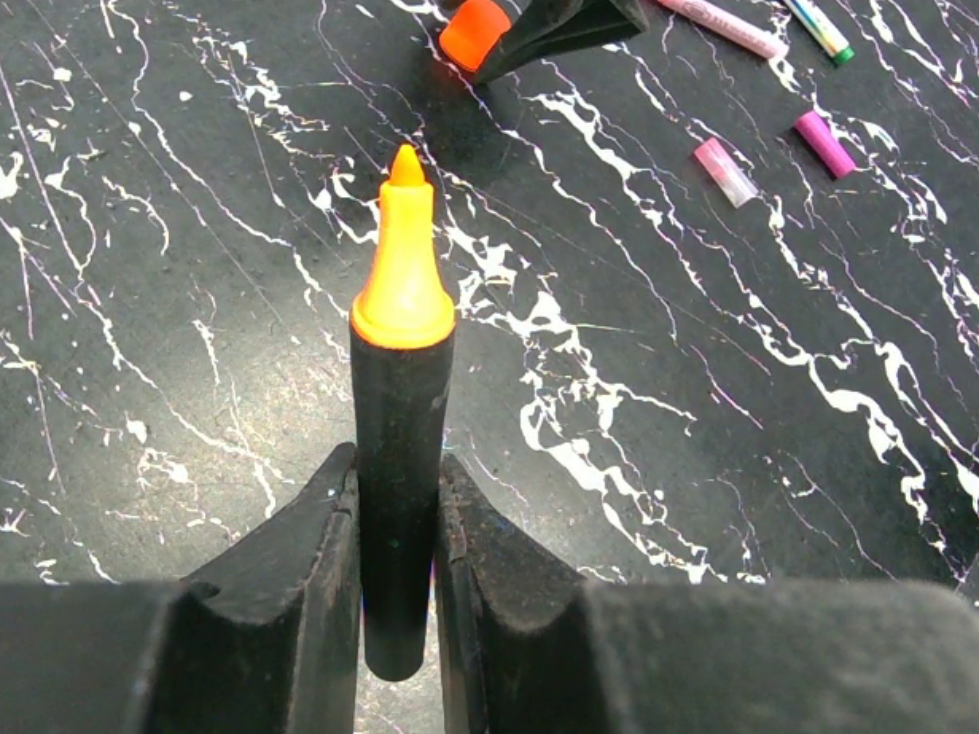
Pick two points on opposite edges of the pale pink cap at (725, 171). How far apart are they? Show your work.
Actual size: about 3.8 cm
Edges: (703, 143), (747, 199)
Apparent size = sqrt((747 - 703)^2 + (199 - 143)^2) = 71 px
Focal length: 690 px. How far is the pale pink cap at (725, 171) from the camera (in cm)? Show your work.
Distance = focal length * actual size / apparent size = 690 * 3.8 / 71 = 36.9 cm
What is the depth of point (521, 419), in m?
0.300
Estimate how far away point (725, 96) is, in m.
0.391
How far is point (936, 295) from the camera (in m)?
0.397
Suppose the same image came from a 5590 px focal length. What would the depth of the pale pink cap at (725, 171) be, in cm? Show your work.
Distance = focal length * actual size / apparent size = 5590 * 3.8 / 71 = 299.2 cm
